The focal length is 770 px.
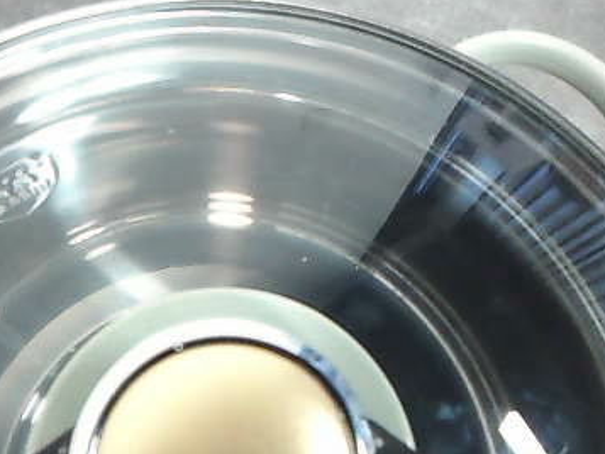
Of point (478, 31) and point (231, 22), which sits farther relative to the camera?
point (478, 31)

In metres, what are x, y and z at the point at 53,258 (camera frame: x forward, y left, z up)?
(0.171, 0.057, -0.007)

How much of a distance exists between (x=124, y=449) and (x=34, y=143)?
82mm

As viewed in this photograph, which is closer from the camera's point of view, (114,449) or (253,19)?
(114,449)

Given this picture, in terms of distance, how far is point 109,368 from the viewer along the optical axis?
119 mm

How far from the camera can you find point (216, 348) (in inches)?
4.43

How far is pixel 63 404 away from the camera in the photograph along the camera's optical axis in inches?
4.88

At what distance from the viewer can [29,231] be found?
0.168 meters

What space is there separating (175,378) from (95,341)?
2.6cm

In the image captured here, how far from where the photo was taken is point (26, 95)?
6.36 inches

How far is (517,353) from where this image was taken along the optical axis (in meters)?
0.181

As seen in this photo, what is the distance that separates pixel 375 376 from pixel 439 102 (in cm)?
7.0

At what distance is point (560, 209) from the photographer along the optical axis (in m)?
0.176

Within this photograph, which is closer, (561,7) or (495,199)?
(495,199)

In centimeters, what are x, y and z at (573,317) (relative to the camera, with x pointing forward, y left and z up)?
(17.6, -5.9, -2.0)

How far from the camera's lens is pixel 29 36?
6.55 inches

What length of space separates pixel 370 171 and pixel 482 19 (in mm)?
228
